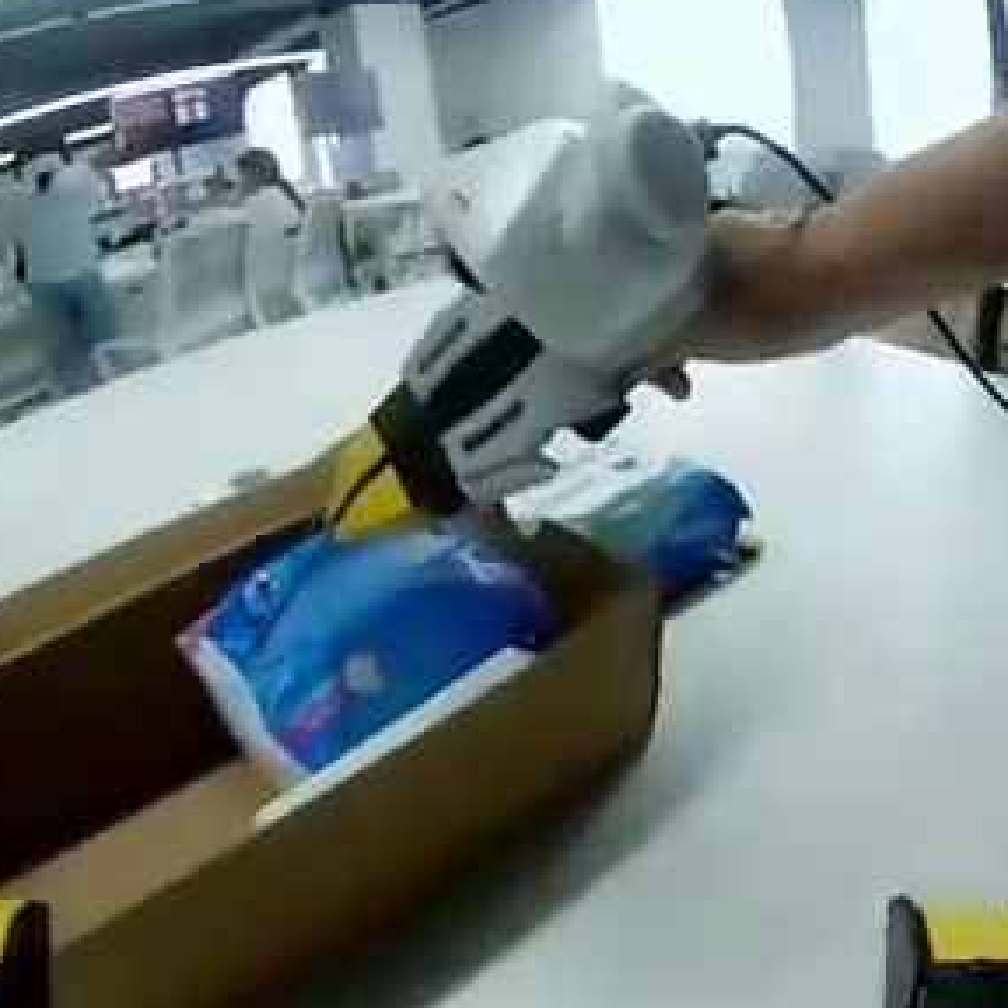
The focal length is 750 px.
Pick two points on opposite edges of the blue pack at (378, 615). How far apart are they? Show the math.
Real size ≈ 12.7 cm
Edges: (220, 705), (494, 551)
Size in pixels = √((494 - 220)² + (705 - 551)²) = 314 px
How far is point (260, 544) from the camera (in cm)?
33.3
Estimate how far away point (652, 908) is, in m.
0.249
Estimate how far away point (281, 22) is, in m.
5.087
